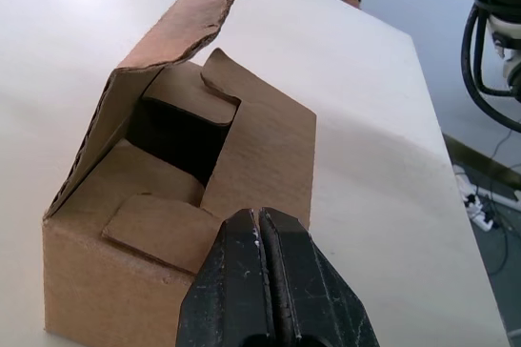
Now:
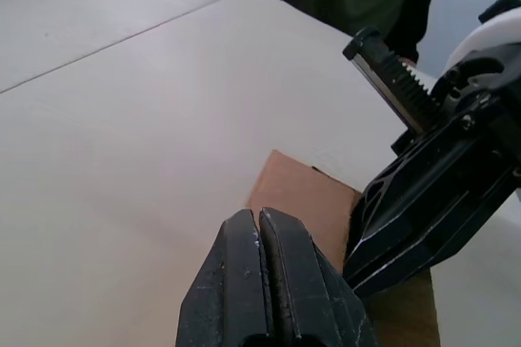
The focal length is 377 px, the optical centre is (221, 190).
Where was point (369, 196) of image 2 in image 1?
moved
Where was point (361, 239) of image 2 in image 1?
moved
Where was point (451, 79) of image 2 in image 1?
moved
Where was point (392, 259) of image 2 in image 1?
moved
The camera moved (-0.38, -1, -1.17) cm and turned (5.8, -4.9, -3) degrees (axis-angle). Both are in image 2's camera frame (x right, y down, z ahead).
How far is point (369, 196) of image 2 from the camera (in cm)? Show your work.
In image 1: it moved, so can't triangulate
Estimated depth ≈ 12.9 cm
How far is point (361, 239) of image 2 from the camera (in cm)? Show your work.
In image 1: it moved, so can't triangulate
Estimated depth ≈ 11.0 cm
